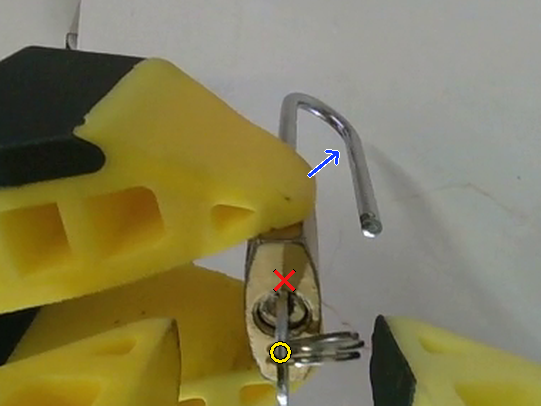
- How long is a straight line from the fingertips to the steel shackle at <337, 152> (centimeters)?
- 12 cm
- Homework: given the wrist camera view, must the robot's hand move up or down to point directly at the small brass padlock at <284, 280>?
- up
